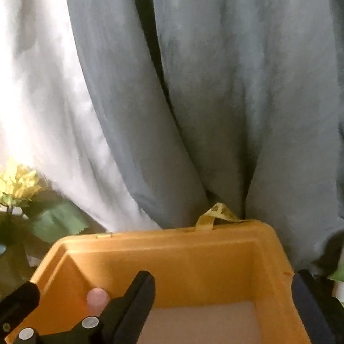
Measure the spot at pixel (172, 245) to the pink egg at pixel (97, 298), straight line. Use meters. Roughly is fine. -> approx. 0.13 meters
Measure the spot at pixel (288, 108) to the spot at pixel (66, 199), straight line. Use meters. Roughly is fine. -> approx. 0.33 meters
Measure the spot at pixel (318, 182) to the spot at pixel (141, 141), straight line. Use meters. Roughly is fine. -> approx. 0.21 meters
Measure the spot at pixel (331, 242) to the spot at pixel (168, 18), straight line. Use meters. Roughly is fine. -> approx. 0.39 meters
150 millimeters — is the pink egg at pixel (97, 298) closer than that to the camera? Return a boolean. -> false
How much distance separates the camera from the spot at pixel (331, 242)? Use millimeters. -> approx. 308 millimeters
